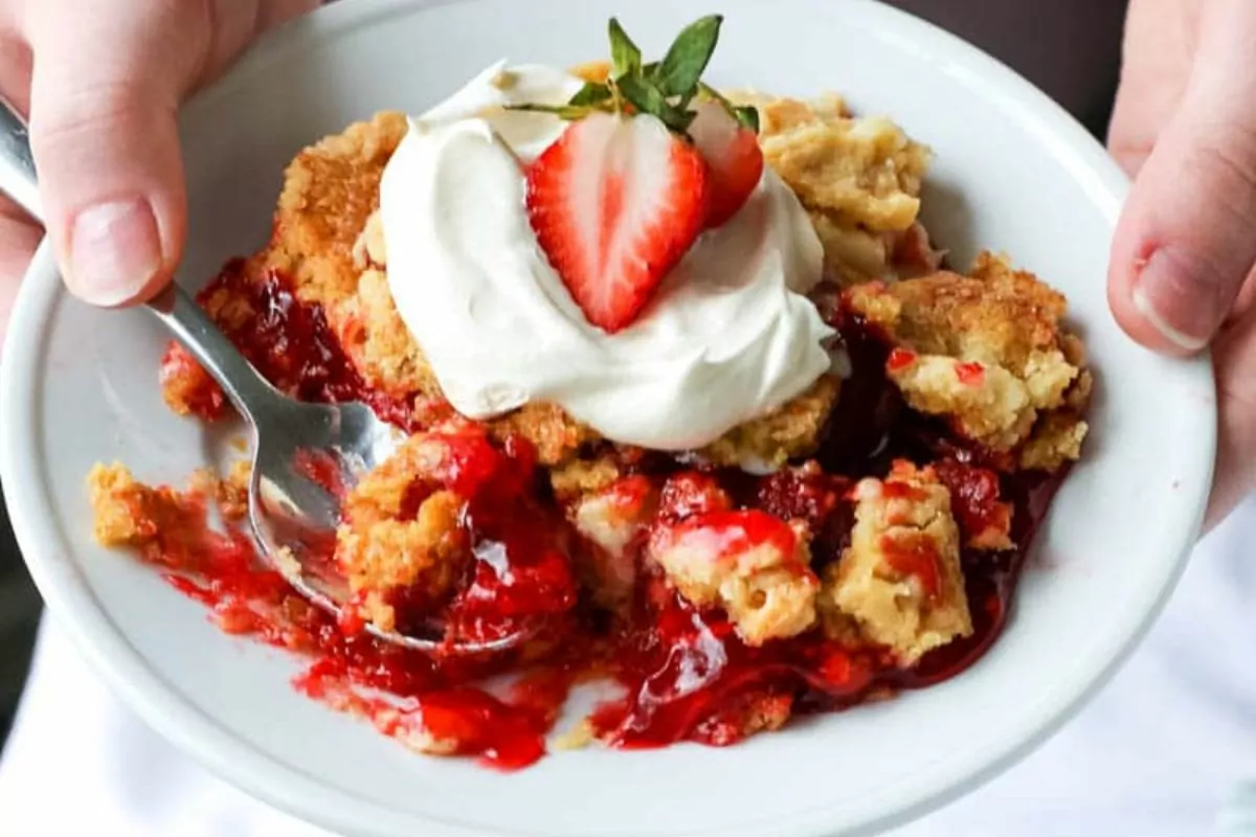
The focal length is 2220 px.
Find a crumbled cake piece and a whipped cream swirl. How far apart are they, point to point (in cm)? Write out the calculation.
Crumbled cake piece: at (986, 357), depth: about 37.3 cm
Whipped cream swirl: at (535, 320), depth: about 35.7 cm
Gap in the image plane: about 7.5 cm
Depth gap = 37.3 - 35.7 = 1.6 cm
Total distance = sqrt(gap in the image plane^2 + depth gap^2) = sqrt(7.5^2 + 1.6^2) = 7.7 cm
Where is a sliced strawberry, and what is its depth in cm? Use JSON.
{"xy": [615, 211], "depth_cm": 35.9}
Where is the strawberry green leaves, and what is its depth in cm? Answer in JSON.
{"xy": [654, 81], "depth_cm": 36.3}
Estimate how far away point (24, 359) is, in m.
0.37
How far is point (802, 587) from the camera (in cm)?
34.0
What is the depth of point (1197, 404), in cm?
36.7
